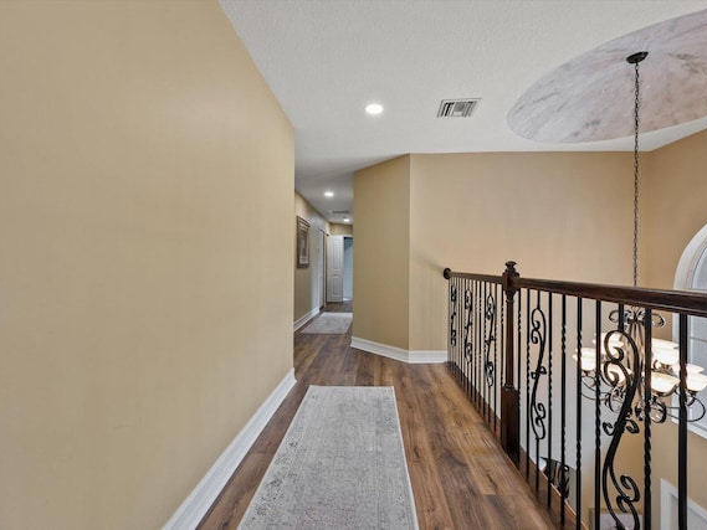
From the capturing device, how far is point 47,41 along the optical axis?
73cm

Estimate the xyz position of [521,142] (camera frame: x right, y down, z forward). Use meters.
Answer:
(1.73, -1.27, 3.25)

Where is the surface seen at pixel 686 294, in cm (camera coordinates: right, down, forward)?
(80, 7, 74)

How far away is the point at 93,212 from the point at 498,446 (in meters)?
2.16

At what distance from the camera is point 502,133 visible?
9.90ft

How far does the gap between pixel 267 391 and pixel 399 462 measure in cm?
101

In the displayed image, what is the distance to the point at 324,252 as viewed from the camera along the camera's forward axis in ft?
27.4

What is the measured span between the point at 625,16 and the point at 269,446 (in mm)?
3021

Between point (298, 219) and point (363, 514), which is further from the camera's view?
point (298, 219)

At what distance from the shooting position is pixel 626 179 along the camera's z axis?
3.48m

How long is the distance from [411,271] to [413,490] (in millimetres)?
2355

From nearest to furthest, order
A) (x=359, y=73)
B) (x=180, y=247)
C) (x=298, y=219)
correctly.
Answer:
(x=180, y=247) < (x=359, y=73) < (x=298, y=219)

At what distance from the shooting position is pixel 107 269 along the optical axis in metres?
0.90

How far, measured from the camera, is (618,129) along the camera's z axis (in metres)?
3.05

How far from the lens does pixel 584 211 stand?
11.5 feet

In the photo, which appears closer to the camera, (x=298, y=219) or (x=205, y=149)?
(x=205, y=149)

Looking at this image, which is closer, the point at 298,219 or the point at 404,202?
the point at 404,202

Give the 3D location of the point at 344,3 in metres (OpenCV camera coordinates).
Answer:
(-0.04, -1.26, 1.54)

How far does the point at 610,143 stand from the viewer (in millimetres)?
3270

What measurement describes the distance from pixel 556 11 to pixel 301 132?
2079 millimetres

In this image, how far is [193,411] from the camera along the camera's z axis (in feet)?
4.31

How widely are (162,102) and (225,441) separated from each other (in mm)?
1502

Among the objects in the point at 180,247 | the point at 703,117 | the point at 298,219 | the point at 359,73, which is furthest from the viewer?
the point at 298,219
